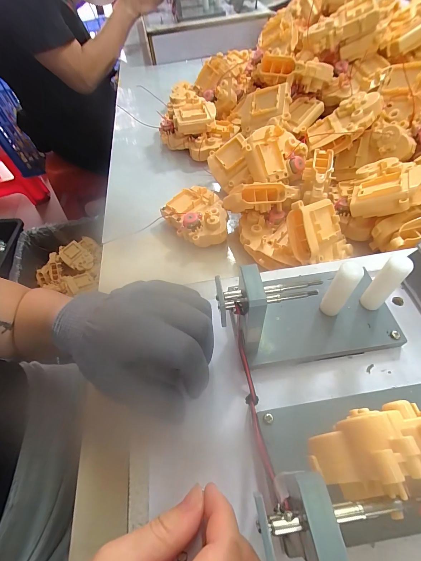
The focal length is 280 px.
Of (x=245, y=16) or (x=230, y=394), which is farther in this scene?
(x=245, y=16)

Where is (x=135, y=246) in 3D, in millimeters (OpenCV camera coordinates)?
(-101, -46, 375)

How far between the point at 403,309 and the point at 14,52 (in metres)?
0.971

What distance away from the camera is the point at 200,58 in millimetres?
723

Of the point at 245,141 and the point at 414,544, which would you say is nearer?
the point at 414,544

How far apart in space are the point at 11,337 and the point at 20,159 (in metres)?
1.356

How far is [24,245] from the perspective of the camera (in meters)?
0.832

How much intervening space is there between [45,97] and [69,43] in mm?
142

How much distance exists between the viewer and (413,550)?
0.477 feet

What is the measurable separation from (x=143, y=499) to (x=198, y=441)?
0.044 meters

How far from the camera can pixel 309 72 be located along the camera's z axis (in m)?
0.377

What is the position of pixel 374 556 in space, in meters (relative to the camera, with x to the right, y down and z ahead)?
(0.087, 0.146, 0.146)

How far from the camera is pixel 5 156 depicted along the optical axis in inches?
53.43

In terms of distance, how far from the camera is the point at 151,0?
2.525 ft

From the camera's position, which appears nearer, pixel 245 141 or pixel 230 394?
pixel 230 394

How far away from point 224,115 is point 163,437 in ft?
1.652

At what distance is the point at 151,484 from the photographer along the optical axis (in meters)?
0.170

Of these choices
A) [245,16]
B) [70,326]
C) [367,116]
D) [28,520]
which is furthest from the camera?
[245,16]

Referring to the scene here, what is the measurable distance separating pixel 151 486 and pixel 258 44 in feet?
2.036

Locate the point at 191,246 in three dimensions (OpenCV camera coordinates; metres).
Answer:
(-0.026, -0.046, 0.371)

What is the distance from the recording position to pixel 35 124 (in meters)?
0.862

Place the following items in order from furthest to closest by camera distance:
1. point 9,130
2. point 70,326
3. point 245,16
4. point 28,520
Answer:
point 9,130, point 245,16, point 28,520, point 70,326

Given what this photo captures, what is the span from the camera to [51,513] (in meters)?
0.311
